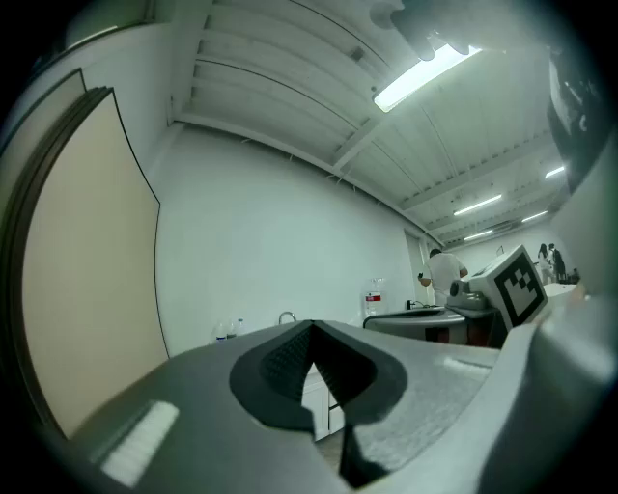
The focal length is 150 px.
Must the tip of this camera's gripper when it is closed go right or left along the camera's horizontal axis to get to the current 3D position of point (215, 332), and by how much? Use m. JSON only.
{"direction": "left", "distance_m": 0.681}

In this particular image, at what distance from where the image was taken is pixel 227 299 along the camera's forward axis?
965 millimetres

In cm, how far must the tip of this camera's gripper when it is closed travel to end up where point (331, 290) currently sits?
145.5

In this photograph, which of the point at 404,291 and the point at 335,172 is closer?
the point at 335,172

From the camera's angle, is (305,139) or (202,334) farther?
(305,139)

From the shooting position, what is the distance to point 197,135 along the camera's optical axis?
110.7cm

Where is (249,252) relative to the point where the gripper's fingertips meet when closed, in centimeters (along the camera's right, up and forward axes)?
(-50.6, 1.3, 104.3)

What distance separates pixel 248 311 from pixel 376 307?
127.6cm

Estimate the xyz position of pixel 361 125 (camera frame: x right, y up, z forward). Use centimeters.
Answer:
(61.7, 145.6, 138.9)

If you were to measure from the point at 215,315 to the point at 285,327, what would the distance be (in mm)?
1120

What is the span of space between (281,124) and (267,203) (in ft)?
3.210

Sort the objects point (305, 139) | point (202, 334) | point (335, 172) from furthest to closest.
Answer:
1. point (335, 172)
2. point (305, 139)
3. point (202, 334)

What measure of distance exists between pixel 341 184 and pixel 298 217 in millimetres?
1083

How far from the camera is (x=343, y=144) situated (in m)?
1.652

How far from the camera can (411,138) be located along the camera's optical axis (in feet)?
4.739

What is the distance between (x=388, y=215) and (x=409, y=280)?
140.6 centimetres

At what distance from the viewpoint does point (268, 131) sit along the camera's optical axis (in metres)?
1.389

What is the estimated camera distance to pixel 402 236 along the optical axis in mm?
2879

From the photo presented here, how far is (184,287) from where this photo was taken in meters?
0.826

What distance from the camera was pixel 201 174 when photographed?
42.17 inches

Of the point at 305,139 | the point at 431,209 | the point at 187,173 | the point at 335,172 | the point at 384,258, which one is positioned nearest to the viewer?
the point at 187,173

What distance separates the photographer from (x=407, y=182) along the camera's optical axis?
228.4 centimetres

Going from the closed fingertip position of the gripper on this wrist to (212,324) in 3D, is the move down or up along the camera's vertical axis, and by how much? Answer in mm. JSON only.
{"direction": "down", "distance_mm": 500}

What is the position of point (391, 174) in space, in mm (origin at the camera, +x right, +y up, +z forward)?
(1373, 1237, 2117)

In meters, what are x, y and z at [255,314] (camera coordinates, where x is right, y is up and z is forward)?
(-0.425, -0.522, 1.042)

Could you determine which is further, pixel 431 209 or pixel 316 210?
pixel 431 209

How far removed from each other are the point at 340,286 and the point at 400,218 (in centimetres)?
265.7
